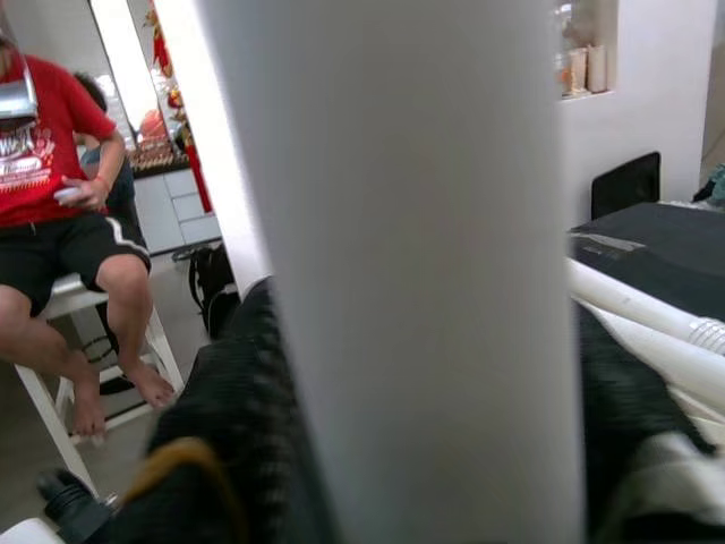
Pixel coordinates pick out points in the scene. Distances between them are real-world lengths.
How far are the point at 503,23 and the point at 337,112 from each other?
0.02 m

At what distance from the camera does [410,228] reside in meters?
0.05

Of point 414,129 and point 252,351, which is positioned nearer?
point 414,129

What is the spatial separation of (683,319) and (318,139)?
45.9 centimetres

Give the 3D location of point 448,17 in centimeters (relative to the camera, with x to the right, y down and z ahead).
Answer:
(0.8, -2.4, 4.2)

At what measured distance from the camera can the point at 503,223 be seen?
4.8 centimetres

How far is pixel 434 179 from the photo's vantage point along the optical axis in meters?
0.05

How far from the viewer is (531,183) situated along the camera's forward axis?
4.8cm

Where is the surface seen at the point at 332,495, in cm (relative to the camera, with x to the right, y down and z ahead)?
(-0.5, 3.2, 6.3)

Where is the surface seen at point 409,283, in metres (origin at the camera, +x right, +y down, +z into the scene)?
(0.005, 0.002, 0.050)

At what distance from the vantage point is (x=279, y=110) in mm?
48

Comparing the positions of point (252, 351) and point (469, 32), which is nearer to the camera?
point (469, 32)

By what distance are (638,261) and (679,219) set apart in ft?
0.75

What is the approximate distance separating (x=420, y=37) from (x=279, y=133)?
1.8 cm

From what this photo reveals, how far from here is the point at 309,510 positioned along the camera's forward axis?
0.219 ft

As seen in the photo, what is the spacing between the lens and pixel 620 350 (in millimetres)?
68

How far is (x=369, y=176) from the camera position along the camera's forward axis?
0.05 metres

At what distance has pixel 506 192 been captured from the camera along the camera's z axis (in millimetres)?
47
